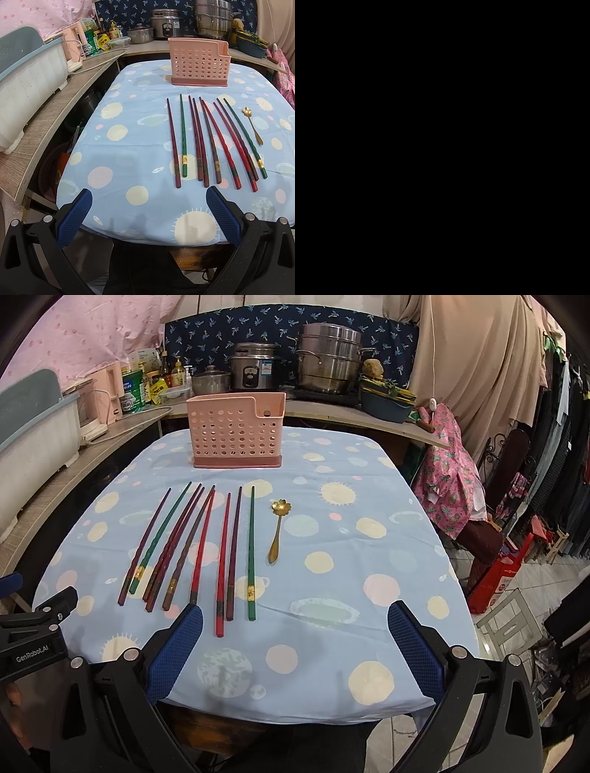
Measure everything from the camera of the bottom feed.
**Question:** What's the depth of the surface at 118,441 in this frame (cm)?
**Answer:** 41.8 centimeters

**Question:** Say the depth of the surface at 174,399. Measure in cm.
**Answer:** 72.4 centimeters

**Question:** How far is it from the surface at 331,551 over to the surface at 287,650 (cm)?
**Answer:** 14.2 centimeters

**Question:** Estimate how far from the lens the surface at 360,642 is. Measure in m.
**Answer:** 0.211 meters

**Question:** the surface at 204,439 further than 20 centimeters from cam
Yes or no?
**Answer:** yes

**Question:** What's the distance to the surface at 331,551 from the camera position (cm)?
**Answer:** 29.6 centimeters

